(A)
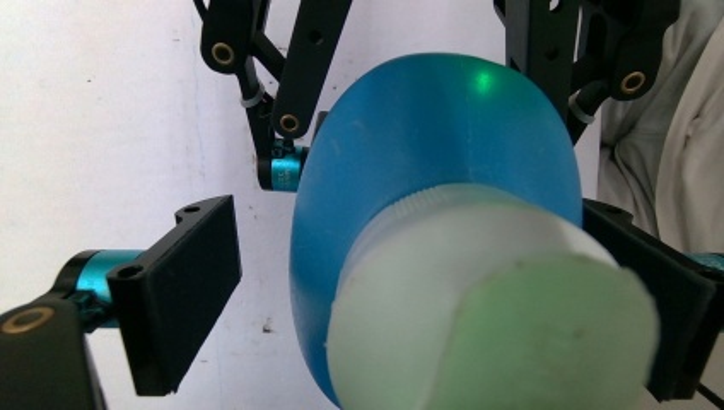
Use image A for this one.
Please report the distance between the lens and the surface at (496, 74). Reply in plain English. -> 6 centimetres from the camera.
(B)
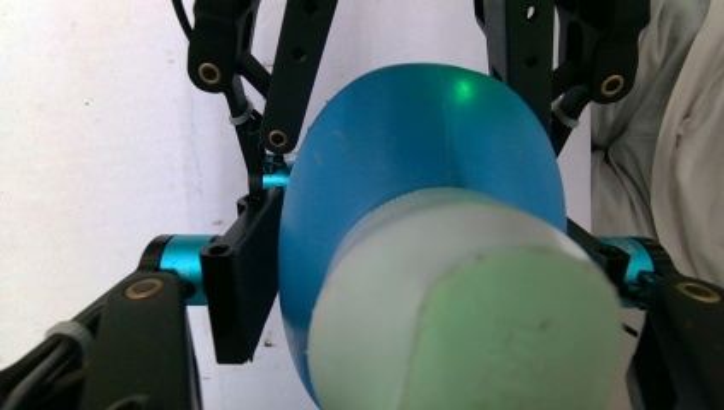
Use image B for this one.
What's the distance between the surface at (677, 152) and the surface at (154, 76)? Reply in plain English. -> Estimated: 47 centimetres.
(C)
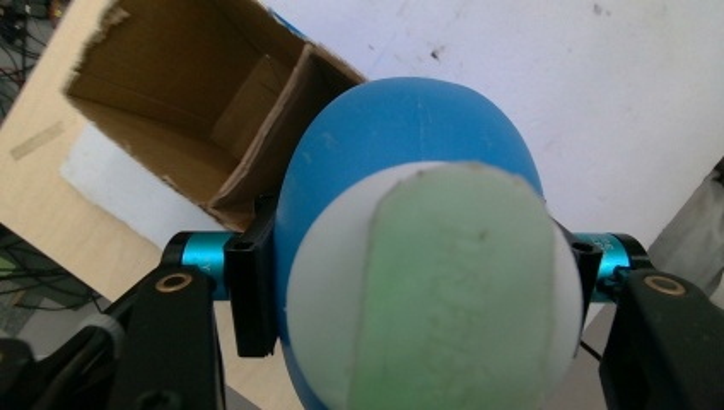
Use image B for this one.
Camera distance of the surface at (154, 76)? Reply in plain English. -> The depth is 27 centimetres.
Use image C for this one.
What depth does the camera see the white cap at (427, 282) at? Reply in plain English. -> Its depth is about 6 centimetres.
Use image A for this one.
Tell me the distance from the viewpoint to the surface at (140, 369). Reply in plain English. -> The surface at (140, 369) sits about 7 centimetres away.
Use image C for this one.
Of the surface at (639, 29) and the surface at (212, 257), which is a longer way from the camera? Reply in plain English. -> The surface at (639, 29) is the farther one.
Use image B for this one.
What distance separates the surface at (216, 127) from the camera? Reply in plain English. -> Roughly 28 centimetres.
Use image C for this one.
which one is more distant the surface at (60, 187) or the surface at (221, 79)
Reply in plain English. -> It's the surface at (60, 187).
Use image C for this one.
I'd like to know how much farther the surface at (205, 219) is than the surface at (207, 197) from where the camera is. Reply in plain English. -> 17 centimetres.
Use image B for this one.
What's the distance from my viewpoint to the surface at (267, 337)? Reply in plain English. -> Roughly 29 centimetres.
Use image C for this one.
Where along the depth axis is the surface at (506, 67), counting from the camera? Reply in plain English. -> Looks like 32 centimetres.
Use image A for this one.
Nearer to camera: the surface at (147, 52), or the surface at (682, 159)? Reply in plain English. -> That's the surface at (147, 52).
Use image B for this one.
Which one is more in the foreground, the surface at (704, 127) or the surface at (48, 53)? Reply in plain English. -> The surface at (48, 53) is the nearer one.
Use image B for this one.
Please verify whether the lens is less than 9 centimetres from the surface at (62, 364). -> Yes.
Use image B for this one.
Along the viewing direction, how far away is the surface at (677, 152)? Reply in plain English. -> Roughly 36 centimetres from the viewpoint.
